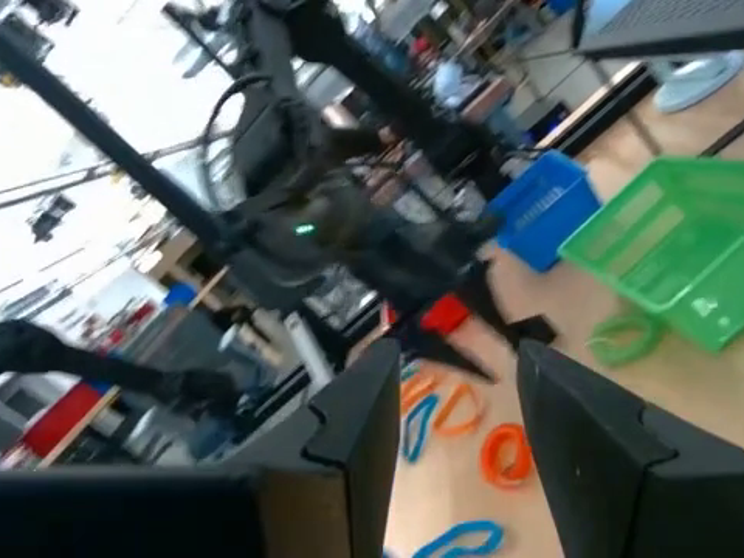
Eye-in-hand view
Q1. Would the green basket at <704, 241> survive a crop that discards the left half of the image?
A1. yes

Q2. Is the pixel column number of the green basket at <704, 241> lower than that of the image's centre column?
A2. no

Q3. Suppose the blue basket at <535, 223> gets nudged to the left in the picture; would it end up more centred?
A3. yes

